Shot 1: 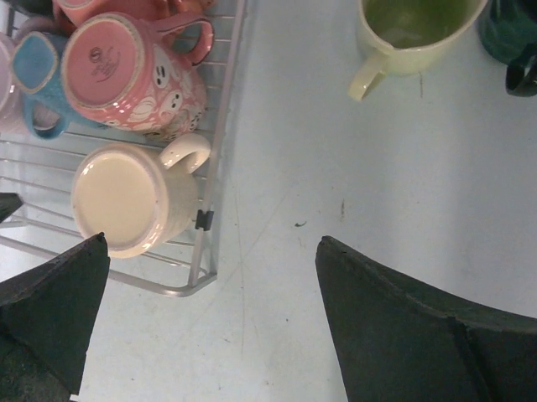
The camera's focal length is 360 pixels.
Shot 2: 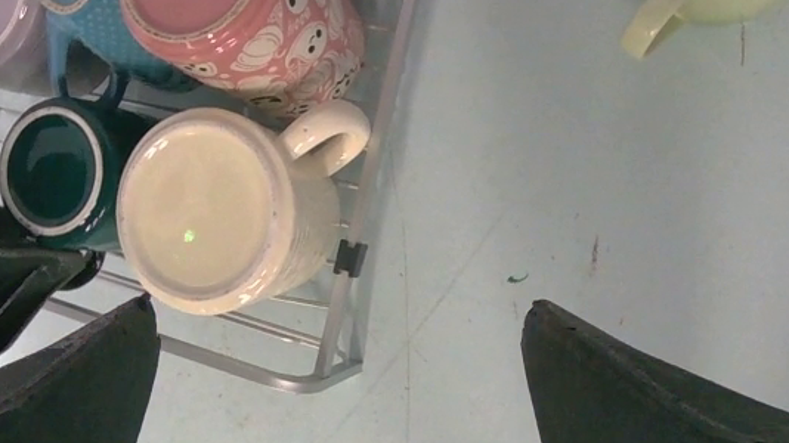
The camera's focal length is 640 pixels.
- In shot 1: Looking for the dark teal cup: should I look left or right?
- Right.
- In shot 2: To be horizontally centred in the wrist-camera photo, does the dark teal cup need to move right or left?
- Right.
